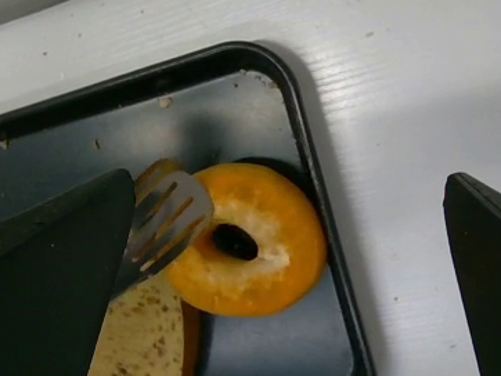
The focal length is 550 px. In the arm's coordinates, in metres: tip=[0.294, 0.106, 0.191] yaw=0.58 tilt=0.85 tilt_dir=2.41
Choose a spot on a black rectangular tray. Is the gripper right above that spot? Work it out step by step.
Black rectangular tray: at (287, 375)
Going straight down, the gripper lands at: (382, 132)
Offset right in the image ≈ -0.058 m
Offset up in the image ≈ -0.157 m
Image right, in the arm's axes = (cos(yaw), sin(yaw)) = (cos(0.58), sin(0.58)) = (0.836, 0.548)
Image up, in the arm's axes = (-sin(yaw), cos(yaw)) = (-0.548, 0.836)
Move = offset right × image right + offset up × image up = -0.058 × (0.836, 0.548) + (-0.157) × (-0.548, 0.836) = (0.038, -0.163) m
New position = tip + move = (0.294, 0.106) + (0.038, -0.163) = (0.332, -0.057) m
Distance to move = √(0.038² + (-0.163)²) = 0.167 m
Lined up (within 0.02 m)? 0.167 ≥ 0.02, so no
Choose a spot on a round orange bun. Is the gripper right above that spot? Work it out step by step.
Round orange bun: at (256, 201)
Going straight down, the gripper lands at: (382, 132)
Offset right in the image ≈ -0.063 m
Offset up in the image ≈ -0.036 m
Image right, in the arm's axes = (cos(yaw), sin(yaw)) = (cos(0.58), sin(0.58)) = (0.836, 0.548)
Image up, in the arm's axes = (-sin(yaw), cos(yaw)) = (-0.548, 0.836)
Move = offset right × image right + offset up × image up = -0.063 × (0.836, 0.548) + (-0.036) × (-0.548, 0.836) = (-0.033, -0.065) m
New position = tip + move = (0.294, 0.106) + (-0.033, -0.065) = (0.261, 0.041) m
Distance to move = √((-0.033)² + (-0.065)²) = 0.073 m
Lined up (within 0.02 m)? 0.073 ≥ 0.02, so no
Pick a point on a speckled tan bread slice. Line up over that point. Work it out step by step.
Speckled tan bread slice: at (143, 368)
Going straight down, the gripper lands at: (382, 132)
Offset right in the image ≈ -0.145 m
Offset up in the image ≈ -0.151 m
Image right, in the arm's axes = (cos(yaw), sin(yaw)) = (cos(0.58), sin(0.58)) = (0.836, 0.548)
Image up, in the arm's axes = (-sin(yaw), cos(yaw)) = (-0.548, 0.836)
Move = offset right × image right + offset up × image up = -0.145 × (0.836, 0.548) + (-0.151) × (-0.548, 0.836) = (-0.038, -0.206) m
New position = tip + move = (0.294, 0.106) + (-0.038, -0.206) = (0.256, -0.100) m
Distance to move = √((-0.038)² + (-0.206)²) = 0.209 m
Lined up already (within 0.02 m)? 0.209 ≥ 0.02, so no
